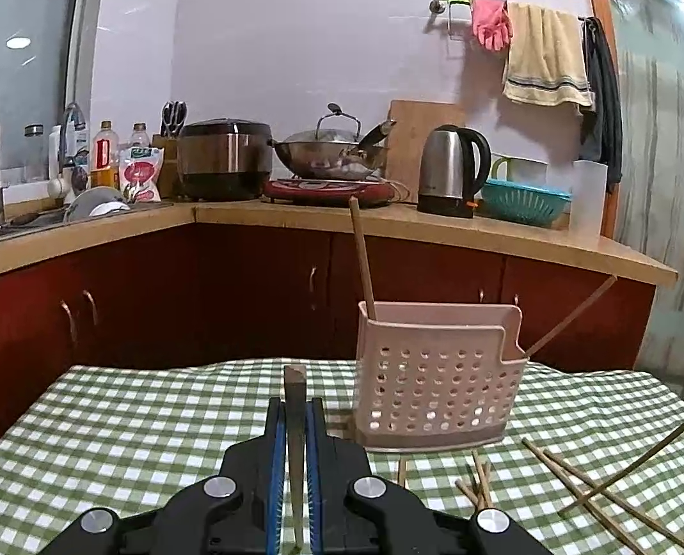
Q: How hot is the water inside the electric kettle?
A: I can't tell the water's temperature, or even whether there is any water in the kettle, from a photo.
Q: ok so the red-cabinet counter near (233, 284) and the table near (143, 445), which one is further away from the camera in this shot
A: the red-cabinet counter
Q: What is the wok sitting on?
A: The wok is sitting on a red cooktop on the counter.
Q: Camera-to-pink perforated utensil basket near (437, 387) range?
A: approximately 36.8 cm
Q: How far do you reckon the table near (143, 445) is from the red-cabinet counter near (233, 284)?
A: approximately 61.6 cm
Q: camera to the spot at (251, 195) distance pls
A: approximately 108.5 cm
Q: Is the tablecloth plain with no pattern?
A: No, it has a green and white checked pattern.
